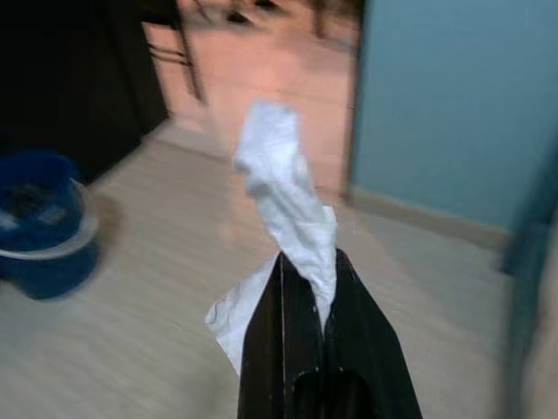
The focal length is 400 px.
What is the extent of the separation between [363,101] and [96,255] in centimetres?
78.9

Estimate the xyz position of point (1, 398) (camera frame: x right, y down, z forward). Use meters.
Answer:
(-0.592, 0.401, 0.839)

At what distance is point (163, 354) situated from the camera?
0.874m

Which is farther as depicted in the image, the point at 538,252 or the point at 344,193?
the point at 344,193

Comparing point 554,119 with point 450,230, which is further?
point 450,230

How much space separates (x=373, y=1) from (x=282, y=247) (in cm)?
82.2

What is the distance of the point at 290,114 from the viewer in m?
0.093

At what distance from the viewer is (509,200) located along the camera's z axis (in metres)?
0.899

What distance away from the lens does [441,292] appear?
933 millimetres

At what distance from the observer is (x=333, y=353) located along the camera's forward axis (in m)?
0.069

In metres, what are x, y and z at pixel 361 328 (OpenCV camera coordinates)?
(0.015, 0.022, 0.072)

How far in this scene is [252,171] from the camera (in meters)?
0.082

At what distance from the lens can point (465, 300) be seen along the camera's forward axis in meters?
0.916

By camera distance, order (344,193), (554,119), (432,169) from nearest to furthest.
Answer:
1. (554,119)
2. (432,169)
3. (344,193)

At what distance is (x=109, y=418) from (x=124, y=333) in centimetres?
17.4

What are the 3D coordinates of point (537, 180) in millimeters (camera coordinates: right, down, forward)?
(561, -63, 850)

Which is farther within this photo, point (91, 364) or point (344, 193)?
point (344, 193)

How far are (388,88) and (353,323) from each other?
0.868 m

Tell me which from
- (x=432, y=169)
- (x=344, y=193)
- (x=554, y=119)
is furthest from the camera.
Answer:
(x=344, y=193)

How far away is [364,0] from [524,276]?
2.261ft

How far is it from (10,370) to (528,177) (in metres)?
1.217

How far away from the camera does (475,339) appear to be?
2.834 feet

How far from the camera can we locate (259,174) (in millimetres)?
81
